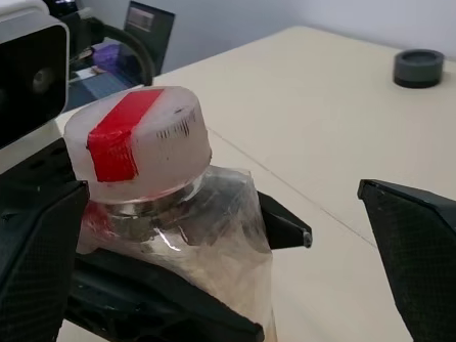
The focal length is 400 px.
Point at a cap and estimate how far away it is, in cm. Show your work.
Pixel: (138, 144)
Endpoints: (72, 163), (205, 127)
Size in the image = √((205 - 72)² + (163 - 127)²) = 138 px
Real size ≈ 3.9 cm
Distance = focal length × real size / size in the image = 400 × 3.9 / 138 = 11.3 cm
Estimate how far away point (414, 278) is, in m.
0.080
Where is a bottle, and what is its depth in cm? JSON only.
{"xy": [183, 215], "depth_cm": 11.2}
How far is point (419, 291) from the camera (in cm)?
7.8
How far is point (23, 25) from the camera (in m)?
0.129
